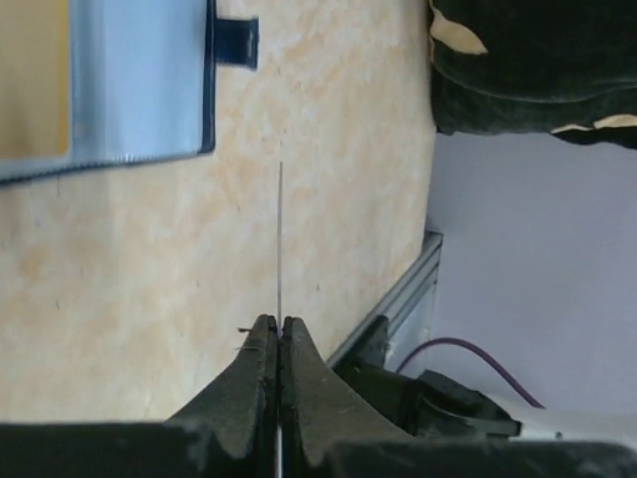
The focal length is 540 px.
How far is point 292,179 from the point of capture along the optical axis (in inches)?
14.20

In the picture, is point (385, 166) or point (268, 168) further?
point (385, 166)

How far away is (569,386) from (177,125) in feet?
2.370

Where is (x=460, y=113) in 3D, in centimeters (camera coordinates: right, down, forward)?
(14.5, -12.8, 56.8)

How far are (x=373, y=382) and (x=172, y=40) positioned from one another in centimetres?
36.6

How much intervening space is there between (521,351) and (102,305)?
2.249 feet

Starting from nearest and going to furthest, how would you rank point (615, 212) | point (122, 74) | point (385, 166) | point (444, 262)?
point (122, 74) < point (385, 166) < point (615, 212) < point (444, 262)

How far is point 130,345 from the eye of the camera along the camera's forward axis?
25.2 cm

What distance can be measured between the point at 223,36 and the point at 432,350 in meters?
0.682

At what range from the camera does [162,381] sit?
0.920 ft

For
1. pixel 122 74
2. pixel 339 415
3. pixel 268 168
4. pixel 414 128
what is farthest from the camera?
pixel 414 128

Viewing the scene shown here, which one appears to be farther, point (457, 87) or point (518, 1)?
point (457, 87)

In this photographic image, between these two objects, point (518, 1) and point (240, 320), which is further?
point (518, 1)

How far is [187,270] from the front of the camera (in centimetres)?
28.0

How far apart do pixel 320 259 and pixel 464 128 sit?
261mm

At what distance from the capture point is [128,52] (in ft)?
0.653

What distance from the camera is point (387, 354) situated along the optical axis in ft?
2.077

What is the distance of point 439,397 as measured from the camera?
46.3 centimetres

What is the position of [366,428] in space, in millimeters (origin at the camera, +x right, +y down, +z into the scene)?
(3, 12, 33)

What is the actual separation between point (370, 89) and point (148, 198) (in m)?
0.255

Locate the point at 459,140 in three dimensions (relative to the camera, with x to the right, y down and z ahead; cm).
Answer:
(17.8, -12.5, 70.2)

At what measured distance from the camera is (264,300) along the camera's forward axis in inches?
14.18

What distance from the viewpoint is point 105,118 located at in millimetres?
199
